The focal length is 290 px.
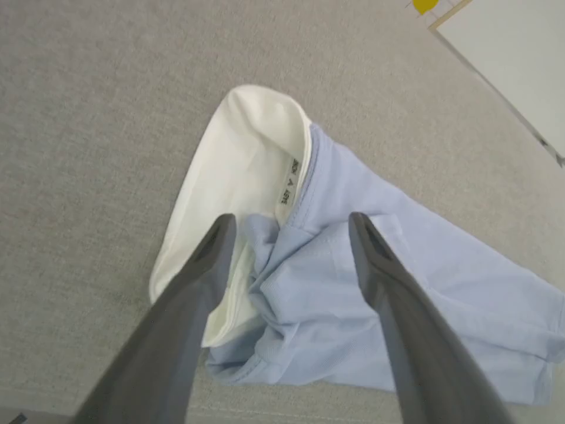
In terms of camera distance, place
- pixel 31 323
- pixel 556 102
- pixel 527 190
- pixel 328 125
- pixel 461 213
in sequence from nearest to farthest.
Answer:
1. pixel 31 323
2. pixel 328 125
3. pixel 461 213
4. pixel 527 190
5. pixel 556 102

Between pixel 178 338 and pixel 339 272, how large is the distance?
0.438ft

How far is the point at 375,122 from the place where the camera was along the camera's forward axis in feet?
0.892

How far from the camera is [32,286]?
148 mm

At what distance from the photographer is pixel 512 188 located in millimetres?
403

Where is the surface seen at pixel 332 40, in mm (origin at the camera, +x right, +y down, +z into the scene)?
(47, -162, 264)

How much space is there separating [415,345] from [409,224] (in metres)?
0.212

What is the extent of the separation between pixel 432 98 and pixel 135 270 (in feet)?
1.176

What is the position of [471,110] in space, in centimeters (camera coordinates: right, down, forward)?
(26.3, -14.1, 38.7)

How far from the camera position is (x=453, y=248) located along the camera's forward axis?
11.22 inches

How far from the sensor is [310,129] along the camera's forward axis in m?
0.176

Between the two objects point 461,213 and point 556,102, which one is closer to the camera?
point 461,213

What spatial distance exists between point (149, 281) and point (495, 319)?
342 millimetres

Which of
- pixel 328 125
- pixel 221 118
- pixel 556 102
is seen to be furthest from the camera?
pixel 556 102

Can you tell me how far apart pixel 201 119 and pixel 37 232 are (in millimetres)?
115

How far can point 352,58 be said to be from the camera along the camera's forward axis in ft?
0.894

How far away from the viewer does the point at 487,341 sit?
30.4 cm

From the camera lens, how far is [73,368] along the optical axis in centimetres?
15.6

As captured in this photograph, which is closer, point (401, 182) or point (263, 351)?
point (263, 351)

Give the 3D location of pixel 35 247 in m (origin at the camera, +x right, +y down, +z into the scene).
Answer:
(-0.132, 0.019, 0.148)

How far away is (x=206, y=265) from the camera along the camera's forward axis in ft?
0.273

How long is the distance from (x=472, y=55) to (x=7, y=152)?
1.375 m

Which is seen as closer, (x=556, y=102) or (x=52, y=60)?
(x=52, y=60)
